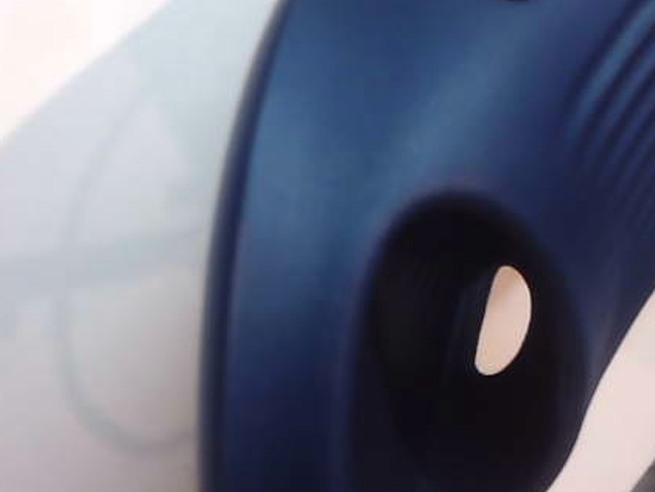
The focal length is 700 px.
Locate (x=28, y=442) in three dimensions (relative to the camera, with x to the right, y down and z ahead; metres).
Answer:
(-0.083, 0.055, 0.201)

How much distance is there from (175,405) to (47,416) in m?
0.04

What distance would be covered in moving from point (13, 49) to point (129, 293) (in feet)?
0.26

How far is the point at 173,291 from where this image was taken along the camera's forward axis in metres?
0.22

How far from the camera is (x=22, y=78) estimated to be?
21.3 centimetres

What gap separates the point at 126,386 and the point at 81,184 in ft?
0.20

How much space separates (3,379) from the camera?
0.20m

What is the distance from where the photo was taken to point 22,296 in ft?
0.67

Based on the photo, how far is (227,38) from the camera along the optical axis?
0.795 feet

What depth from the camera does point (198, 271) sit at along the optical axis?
0.23m

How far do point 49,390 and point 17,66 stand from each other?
9.5 cm

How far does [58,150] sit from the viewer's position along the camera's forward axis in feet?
0.70

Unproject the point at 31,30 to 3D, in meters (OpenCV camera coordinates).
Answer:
(-0.088, -0.064, 0.216)

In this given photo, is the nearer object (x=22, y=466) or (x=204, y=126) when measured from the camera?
(x=22, y=466)

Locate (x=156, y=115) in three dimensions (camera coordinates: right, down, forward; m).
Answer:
(-0.055, -0.042, 0.229)

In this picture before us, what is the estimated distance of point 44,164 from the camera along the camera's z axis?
8.38 inches

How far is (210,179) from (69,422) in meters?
0.09

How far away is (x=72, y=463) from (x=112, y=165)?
0.09 meters

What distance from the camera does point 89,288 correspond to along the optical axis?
213 mm
